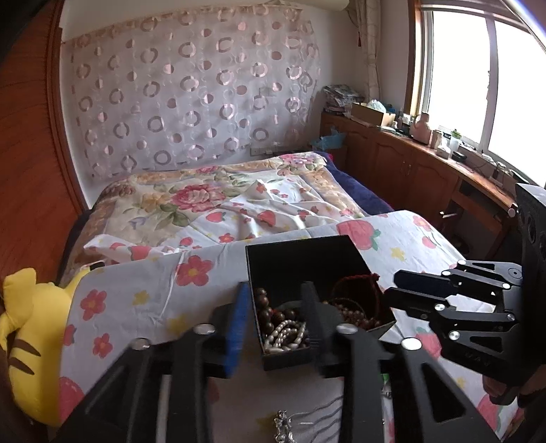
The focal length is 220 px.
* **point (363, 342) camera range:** 7 cm
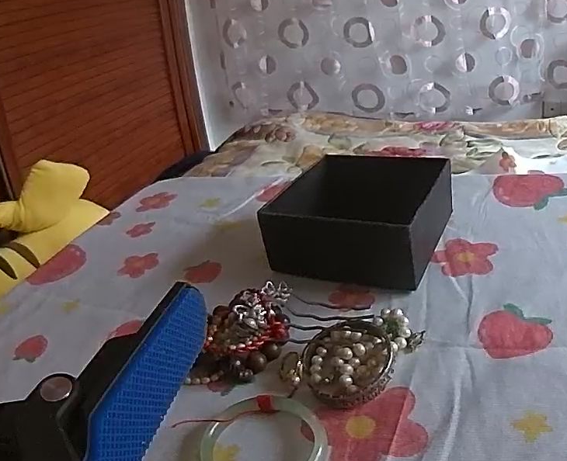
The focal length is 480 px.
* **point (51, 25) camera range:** 97 cm
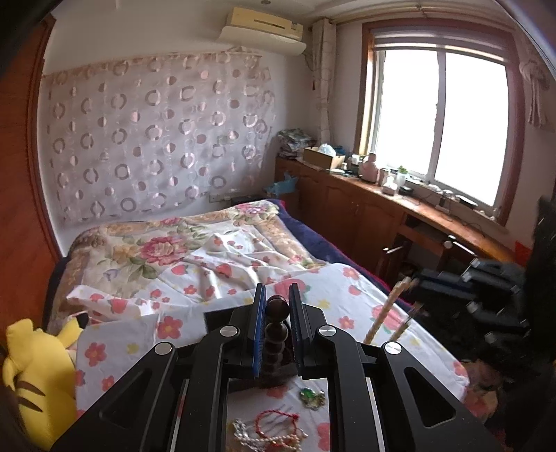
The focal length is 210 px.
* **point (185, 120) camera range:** 158 cm
